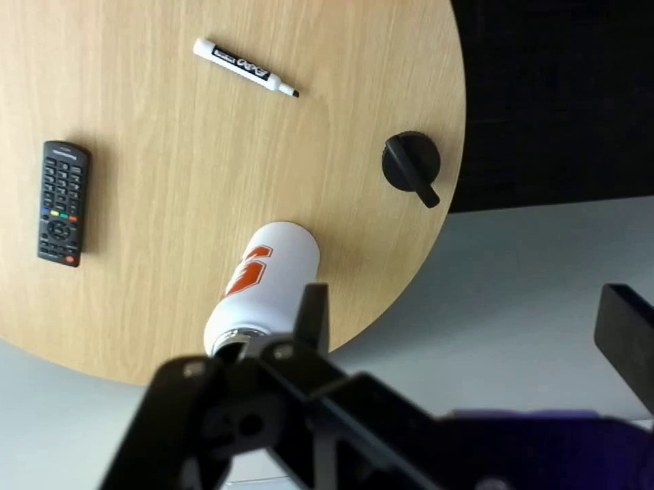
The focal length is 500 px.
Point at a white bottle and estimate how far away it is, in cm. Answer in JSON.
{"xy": [283, 265], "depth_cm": 53.9}
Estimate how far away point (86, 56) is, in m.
0.55
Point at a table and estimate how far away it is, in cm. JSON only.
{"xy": [153, 102], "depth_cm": 57.0}
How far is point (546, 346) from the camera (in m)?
0.78
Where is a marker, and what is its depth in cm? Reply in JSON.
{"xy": [242, 65], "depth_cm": 54.7}
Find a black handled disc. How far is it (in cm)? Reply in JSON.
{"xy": [411, 163], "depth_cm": 55.0}
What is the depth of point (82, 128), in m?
0.58
